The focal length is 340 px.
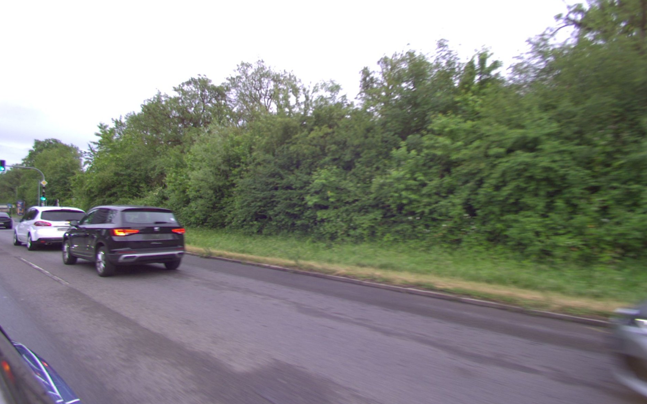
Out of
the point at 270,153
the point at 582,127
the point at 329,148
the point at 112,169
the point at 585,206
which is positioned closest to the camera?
the point at 585,206

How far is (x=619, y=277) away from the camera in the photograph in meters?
6.77

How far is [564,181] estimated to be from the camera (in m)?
8.51

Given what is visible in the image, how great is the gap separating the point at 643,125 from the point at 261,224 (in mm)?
12981

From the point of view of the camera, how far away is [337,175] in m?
13.5

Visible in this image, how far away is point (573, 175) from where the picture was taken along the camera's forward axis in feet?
28.4

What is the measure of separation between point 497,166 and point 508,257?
249cm

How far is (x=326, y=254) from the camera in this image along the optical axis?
10.6 meters

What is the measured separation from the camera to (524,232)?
8.40 metres

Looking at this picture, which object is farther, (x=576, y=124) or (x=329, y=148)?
(x=329, y=148)

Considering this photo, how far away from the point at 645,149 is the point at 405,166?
19.8 ft

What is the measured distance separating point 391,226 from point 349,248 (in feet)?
5.94

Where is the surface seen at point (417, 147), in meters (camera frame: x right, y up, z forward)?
(3.51, 1.97, 12.87)

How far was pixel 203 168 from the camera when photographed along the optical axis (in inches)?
754

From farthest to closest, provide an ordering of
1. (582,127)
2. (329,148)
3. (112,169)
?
(112,169), (329,148), (582,127)

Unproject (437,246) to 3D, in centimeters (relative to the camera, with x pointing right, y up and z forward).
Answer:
(339, -130, 1034)

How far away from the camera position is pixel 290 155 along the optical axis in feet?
47.1

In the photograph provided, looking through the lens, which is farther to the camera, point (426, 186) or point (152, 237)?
point (426, 186)

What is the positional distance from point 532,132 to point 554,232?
241cm

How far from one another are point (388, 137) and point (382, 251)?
15.1ft

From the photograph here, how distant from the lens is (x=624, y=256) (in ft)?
23.8

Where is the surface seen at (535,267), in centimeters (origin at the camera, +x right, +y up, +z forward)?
(496, -150, 815)

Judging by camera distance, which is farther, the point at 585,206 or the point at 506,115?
the point at 506,115
